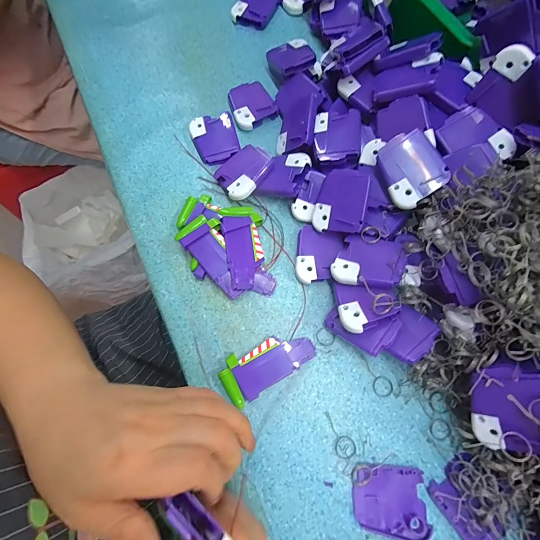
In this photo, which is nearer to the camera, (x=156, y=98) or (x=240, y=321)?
(x=240, y=321)

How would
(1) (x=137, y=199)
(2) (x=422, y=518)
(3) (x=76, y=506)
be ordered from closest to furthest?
(3) (x=76, y=506), (2) (x=422, y=518), (1) (x=137, y=199)

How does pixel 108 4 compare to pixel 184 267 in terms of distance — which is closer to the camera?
pixel 184 267

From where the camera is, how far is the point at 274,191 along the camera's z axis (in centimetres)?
32.6

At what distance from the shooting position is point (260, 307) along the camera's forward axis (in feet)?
1.023

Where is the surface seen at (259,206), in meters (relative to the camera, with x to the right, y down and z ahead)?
(-0.012, -0.071, 0.342)

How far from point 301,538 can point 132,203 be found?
362 millimetres

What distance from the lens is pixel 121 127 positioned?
1.238ft

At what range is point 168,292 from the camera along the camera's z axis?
318 mm

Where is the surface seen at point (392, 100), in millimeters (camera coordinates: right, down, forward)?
(120, -167, 302)

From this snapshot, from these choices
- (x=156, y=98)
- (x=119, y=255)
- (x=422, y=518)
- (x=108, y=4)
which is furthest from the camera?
(x=119, y=255)

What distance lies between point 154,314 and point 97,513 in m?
0.229

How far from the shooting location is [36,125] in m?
0.587

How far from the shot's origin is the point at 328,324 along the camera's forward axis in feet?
0.967

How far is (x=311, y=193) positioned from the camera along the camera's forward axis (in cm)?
31.9

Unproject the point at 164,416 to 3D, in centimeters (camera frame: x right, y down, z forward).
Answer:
(-6.7, 9.3, 19.4)

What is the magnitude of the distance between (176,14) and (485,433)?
60.2cm

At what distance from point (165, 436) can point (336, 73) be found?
1.231 ft

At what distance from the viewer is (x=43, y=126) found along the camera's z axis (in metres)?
0.590

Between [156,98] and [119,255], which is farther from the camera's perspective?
[119,255]

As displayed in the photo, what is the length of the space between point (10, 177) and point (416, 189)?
2.752ft

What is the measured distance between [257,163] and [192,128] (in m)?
0.098

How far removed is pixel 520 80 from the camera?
264mm
